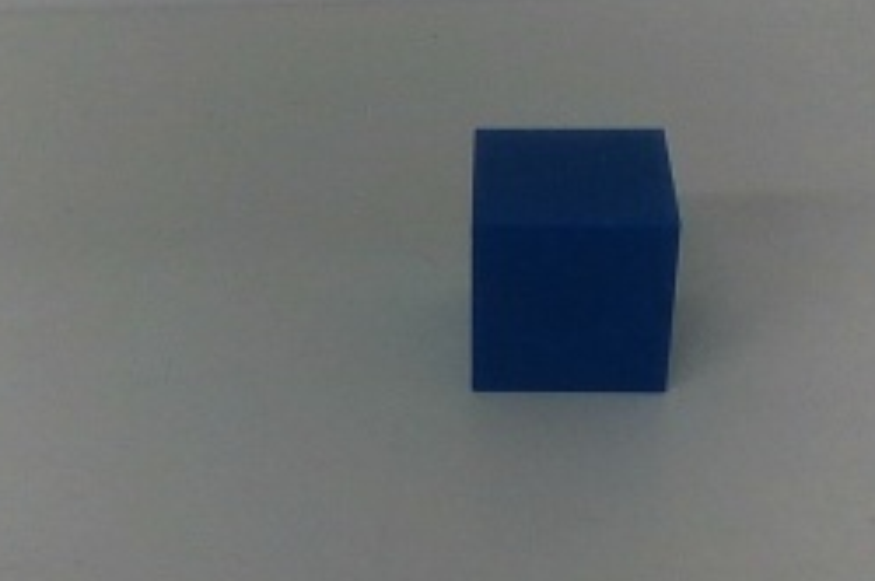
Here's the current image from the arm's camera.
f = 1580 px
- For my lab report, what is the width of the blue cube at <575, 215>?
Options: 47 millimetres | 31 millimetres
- 47 millimetres
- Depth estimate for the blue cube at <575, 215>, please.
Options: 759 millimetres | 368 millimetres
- 368 millimetres
